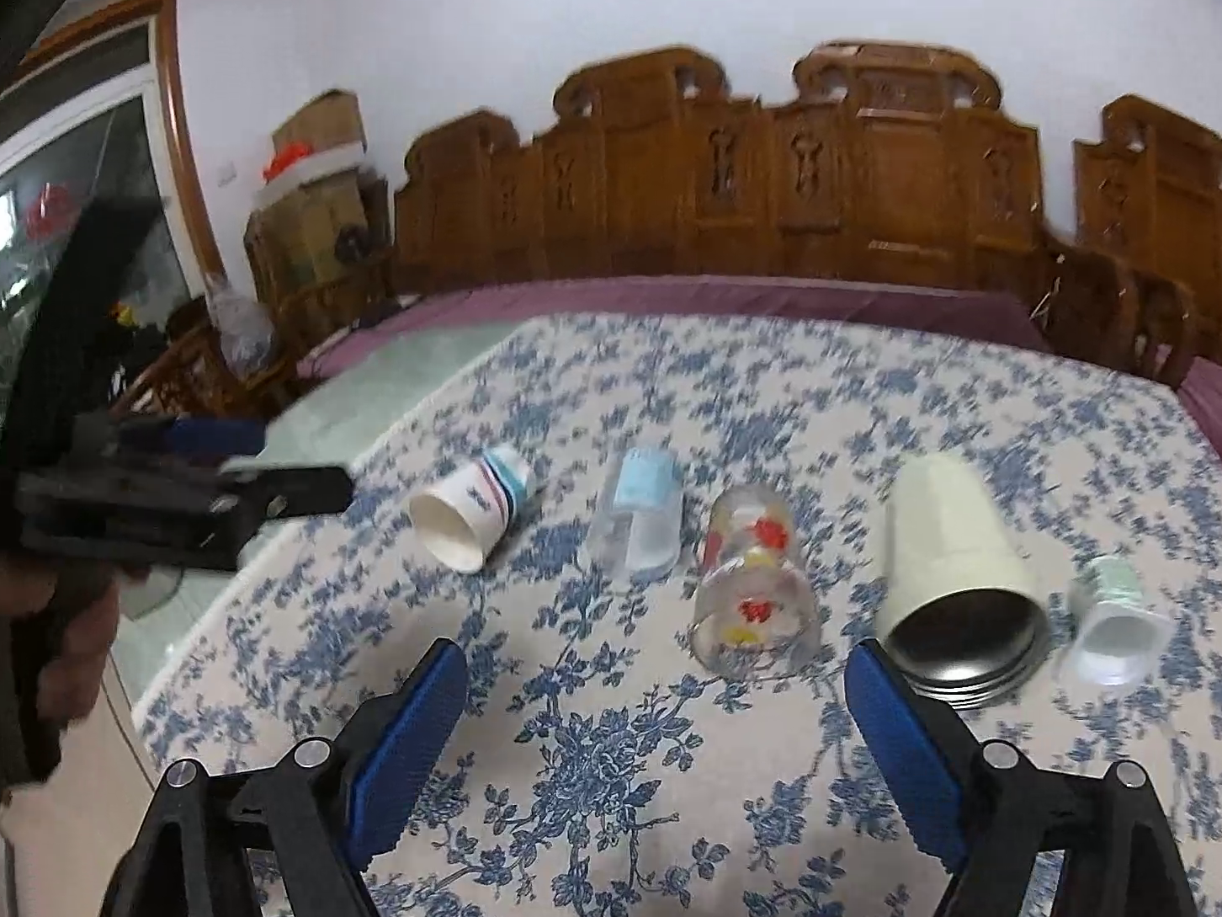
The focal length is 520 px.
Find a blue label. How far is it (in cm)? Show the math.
Pixel: (647, 477)
Edge pixels: (618, 479), (676, 479)
Size in pixels = 676 − 618 = 58 px
Physical size ≈ 3.8 cm
Distance = focal length × physical size ÷ size in pixels = 520 × 3.8 ÷ 58 = 34.1 cm
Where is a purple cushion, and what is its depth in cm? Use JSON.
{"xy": [993, 318], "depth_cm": 87.3}
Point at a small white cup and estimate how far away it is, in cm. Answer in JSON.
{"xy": [459, 519], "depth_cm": 34.1}
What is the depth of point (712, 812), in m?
0.215
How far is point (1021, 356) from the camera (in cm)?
51.5
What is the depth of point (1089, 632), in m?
0.201
